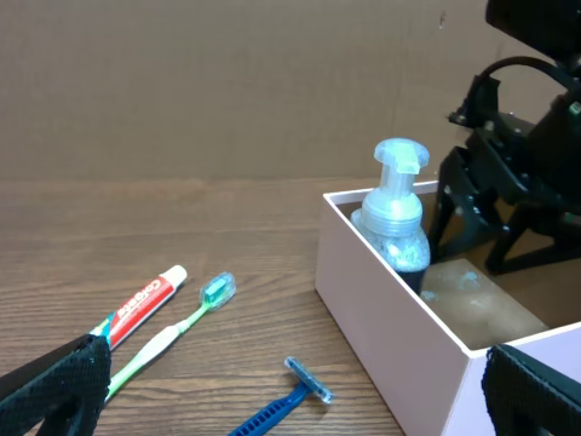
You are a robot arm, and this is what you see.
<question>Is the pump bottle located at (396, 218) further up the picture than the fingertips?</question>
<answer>Yes.</answer>
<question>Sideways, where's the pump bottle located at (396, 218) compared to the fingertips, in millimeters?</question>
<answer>The sideways correction needed to align the end effector with the pump bottle located at (396, 218) is 72 mm to the right.</answer>
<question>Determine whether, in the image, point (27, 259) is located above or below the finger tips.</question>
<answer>Point (27, 259) appears above the finger tips in the image.</answer>
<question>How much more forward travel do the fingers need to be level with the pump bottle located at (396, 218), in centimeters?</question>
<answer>The forward distance from the fingertips along the gripper's pointing direction to the pump bottle located at (396, 218) is 18.1 cm.</answer>
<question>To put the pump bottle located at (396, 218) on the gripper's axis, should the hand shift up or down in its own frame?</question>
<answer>In the end effector's frame, the vertical direction toward the pump bottle located at (396, 218) is down.</answer>
